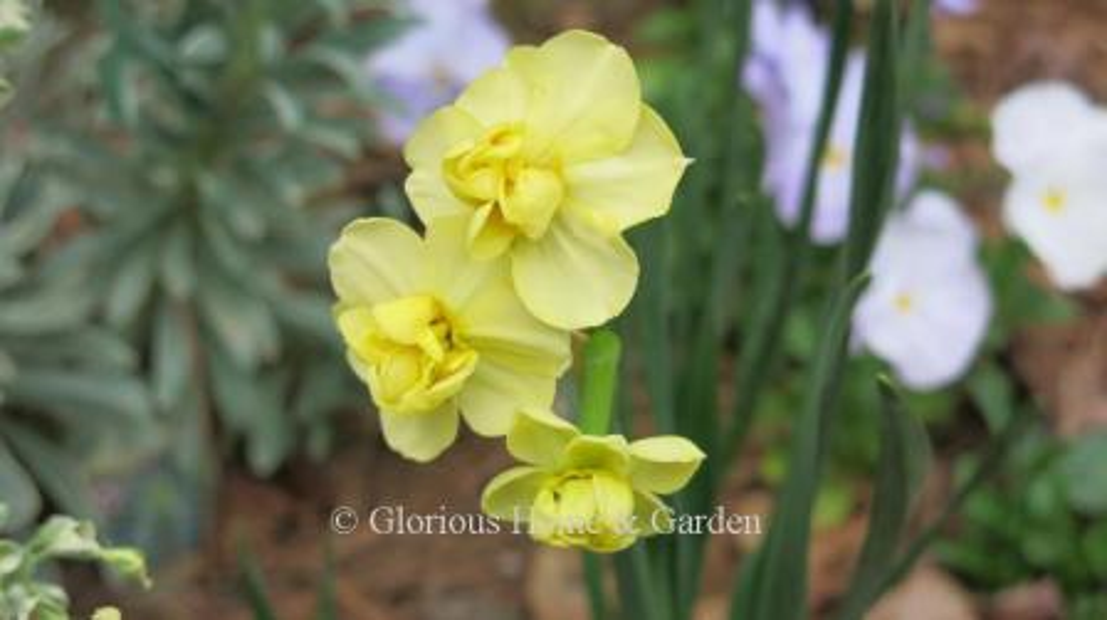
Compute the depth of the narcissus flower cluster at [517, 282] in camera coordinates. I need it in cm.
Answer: Around 46.0cm
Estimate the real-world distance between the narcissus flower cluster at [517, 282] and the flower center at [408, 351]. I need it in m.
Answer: Around 0.022m
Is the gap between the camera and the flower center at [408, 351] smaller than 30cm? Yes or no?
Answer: No
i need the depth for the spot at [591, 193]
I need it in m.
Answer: Around 0.464m
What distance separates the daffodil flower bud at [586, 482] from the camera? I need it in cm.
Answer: Around 46.6cm
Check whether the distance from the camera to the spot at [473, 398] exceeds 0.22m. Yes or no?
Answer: Yes
